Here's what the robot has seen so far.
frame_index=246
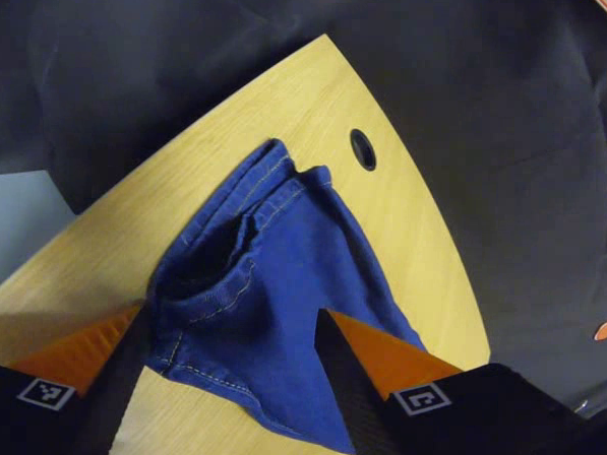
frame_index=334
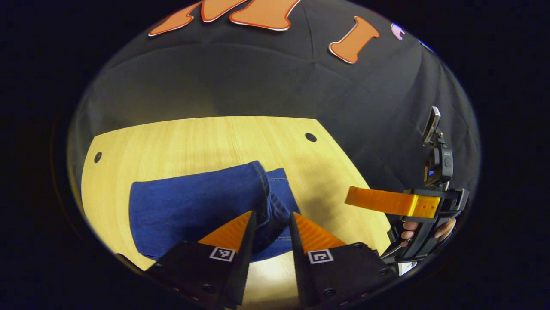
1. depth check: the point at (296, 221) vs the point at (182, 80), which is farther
The point at (182, 80)
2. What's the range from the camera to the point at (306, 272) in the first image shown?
22.1 cm
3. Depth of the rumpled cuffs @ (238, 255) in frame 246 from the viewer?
17.7 cm
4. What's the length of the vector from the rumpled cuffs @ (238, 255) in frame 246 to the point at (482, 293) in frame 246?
52.9 cm
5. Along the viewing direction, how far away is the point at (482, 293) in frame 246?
53.1 cm
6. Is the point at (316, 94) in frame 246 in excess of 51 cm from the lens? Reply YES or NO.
NO
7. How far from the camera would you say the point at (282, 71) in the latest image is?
33.9 cm
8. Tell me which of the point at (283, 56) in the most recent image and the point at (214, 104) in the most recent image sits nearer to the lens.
The point at (283, 56) in the most recent image
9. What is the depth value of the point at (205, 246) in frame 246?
16.9 cm
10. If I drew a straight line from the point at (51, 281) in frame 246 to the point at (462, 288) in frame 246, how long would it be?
56.2 cm
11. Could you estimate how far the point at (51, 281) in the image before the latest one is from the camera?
10.4 cm
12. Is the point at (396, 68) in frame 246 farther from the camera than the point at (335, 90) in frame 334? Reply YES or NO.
NO
